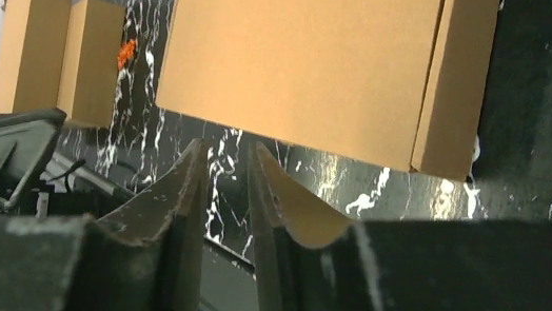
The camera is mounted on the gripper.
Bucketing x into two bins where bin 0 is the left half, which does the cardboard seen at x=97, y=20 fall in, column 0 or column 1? column 0
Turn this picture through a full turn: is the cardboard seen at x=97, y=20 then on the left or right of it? left
